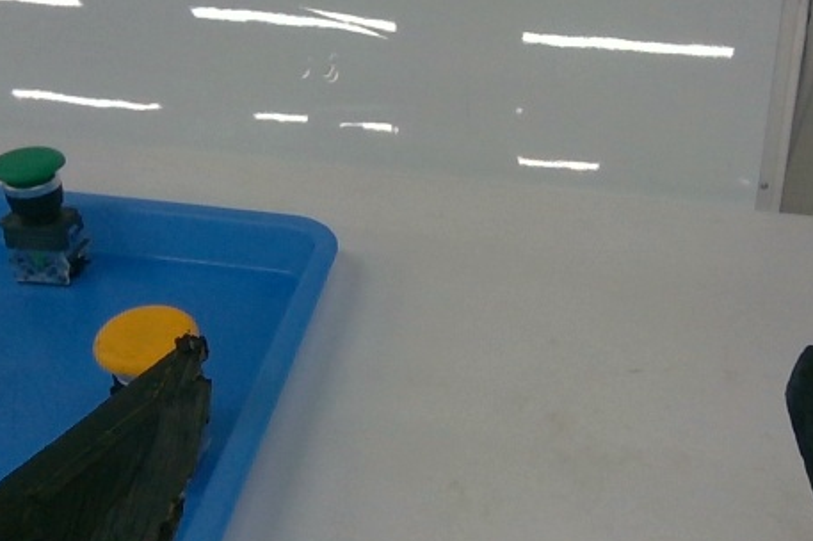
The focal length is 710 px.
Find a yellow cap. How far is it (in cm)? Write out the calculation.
Location: (143, 333)
Opposite edges: (99, 364), (180, 310)
Apparent size = sqrt((180 - 99)**2 + (364 - 310)**2) = 97 px
Actual size ~ 3.8 cm
Distance = focal length * actual size / apparent size = 710 * 3.8 / 97 = 27.8 cm
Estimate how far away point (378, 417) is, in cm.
35.2
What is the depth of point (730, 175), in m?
0.581
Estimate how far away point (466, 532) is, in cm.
29.9
